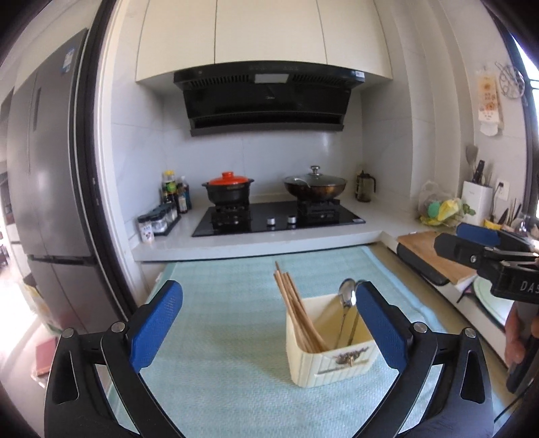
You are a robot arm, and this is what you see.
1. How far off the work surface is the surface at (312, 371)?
2.9 in
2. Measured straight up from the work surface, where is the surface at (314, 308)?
4.0 in
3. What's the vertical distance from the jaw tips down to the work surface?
12.2 in
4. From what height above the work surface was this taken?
15.3 in
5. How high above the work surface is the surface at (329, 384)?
0.0 in
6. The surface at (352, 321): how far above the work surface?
3.2 in
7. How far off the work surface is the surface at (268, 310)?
0.0 in
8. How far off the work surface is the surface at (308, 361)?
4.3 in
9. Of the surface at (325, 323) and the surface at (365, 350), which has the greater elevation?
the surface at (365, 350)
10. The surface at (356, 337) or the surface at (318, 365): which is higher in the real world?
the surface at (318, 365)
